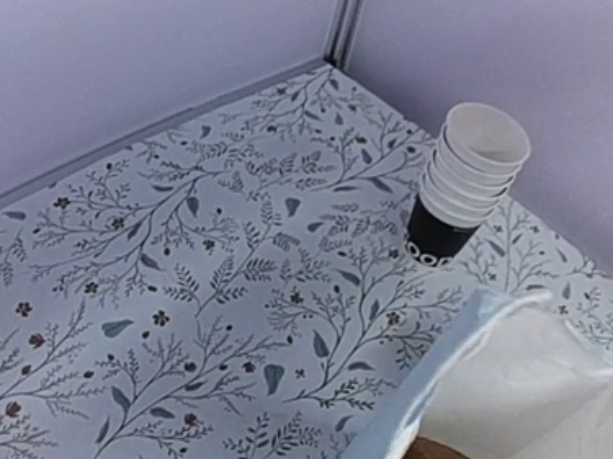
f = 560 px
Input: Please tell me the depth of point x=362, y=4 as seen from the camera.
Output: That's 0.855 m.
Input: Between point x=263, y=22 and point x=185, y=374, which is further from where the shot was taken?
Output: The farther one is point x=263, y=22.
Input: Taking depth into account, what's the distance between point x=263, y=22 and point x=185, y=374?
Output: That's roughly 0.508 m.
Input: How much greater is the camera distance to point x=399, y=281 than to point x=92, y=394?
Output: Something like 0.154 m.
